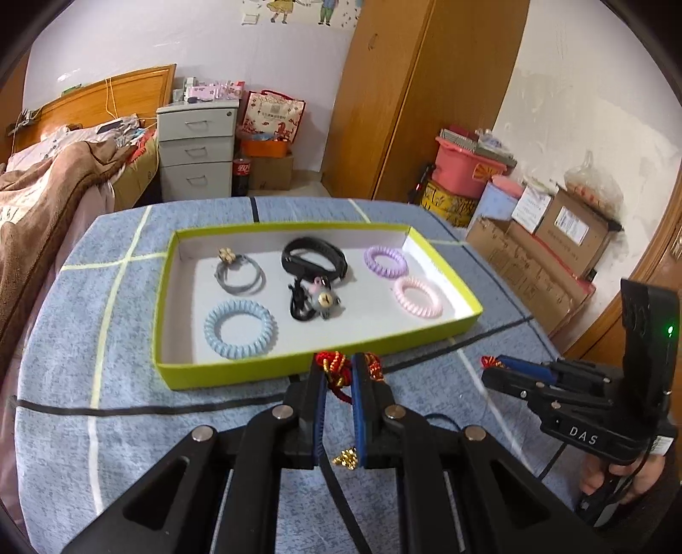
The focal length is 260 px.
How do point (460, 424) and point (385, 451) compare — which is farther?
point (460, 424)

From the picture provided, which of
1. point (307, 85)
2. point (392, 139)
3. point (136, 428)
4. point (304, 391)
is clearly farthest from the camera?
point (307, 85)

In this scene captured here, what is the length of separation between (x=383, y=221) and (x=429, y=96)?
33.95 inches

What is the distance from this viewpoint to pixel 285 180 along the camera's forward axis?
1518 millimetres

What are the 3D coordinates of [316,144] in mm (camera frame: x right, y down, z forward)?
(-144, -1022, 1596)

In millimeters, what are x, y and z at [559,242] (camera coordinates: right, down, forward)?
(760, -173, 644)

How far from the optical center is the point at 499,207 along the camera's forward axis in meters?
0.843

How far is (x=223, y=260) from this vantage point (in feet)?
0.752

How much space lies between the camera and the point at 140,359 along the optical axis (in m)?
0.149

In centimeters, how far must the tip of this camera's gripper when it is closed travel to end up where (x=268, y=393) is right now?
6.6

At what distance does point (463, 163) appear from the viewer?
0.865 meters

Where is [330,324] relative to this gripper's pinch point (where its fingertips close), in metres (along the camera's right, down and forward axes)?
(-0.005, -0.009, 0.087)

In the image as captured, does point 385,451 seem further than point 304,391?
No

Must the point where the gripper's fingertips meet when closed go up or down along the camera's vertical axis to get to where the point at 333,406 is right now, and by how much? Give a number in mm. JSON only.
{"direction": "down", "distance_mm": 43}

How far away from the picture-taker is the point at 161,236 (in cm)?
25.2

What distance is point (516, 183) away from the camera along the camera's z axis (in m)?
0.801

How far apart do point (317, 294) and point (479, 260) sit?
0.292m

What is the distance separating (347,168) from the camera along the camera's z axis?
4.315 ft

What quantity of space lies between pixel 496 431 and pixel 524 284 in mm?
581

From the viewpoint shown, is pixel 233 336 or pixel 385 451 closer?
pixel 385 451

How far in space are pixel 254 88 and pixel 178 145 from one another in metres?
0.663

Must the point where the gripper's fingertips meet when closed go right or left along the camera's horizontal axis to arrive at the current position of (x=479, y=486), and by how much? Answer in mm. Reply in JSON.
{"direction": "right", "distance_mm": 34}

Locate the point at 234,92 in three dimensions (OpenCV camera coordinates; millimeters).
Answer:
(-568, -1108, 1046)

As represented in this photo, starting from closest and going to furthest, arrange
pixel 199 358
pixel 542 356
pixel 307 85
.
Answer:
pixel 199 358 → pixel 542 356 → pixel 307 85

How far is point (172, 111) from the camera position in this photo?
2.552 ft

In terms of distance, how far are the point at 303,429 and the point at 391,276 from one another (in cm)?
22.9

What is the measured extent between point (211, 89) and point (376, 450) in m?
1.638
